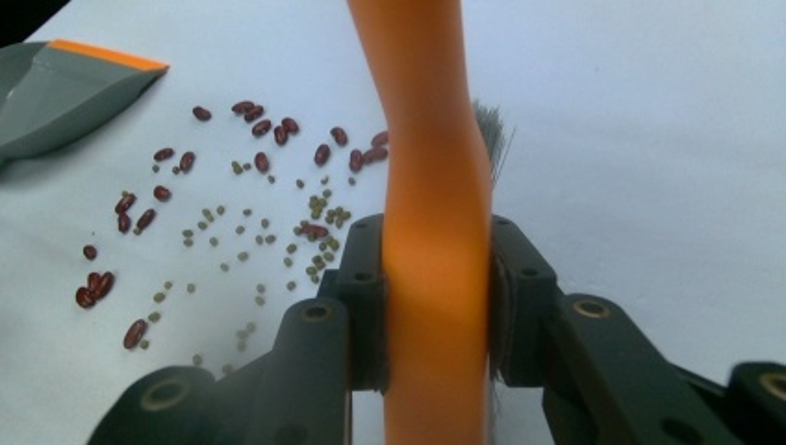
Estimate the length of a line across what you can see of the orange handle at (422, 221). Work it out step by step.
Real size ≈ 2.3 cm
Endpoints: (384, 224), (488, 216)
Apparent size = √((488 − 384)² + (224 − 216)²) = 104 px
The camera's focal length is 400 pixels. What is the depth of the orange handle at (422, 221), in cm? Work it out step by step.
Distance = focal length × real size ÷ apparent size = 400 × 2.3 ÷ 104 = 8.8 cm
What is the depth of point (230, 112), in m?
0.301
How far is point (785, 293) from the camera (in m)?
0.166
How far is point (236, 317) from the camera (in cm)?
21.7
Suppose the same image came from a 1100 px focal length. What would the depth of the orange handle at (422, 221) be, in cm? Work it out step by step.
Distance = focal length × real size ÷ apparent size = 1100 × 2.3 ÷ 104 = 24.3 cm
